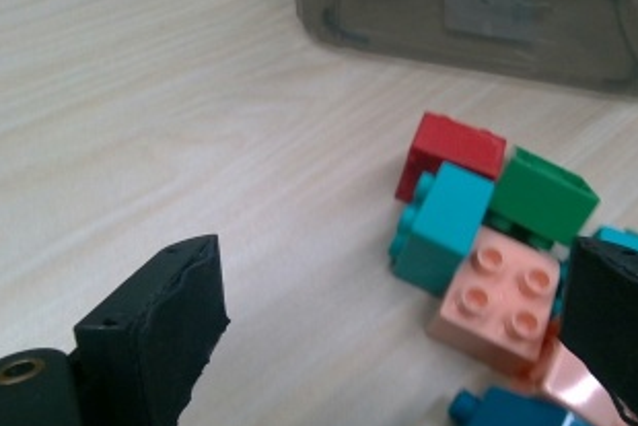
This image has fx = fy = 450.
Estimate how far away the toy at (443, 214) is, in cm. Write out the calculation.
True span: about 4.1 cm
Endpoints: (411, 281), (465, 172)
Apparent span = sqrt((465 - 411)^2 + (281 - 172)^2) = 122 px
Depth = focal length * true span / apparent span = 450 * 4.1 / 122 = 15.1 cm
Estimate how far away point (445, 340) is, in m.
0.148
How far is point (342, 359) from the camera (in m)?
0.145
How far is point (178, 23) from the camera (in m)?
0.221
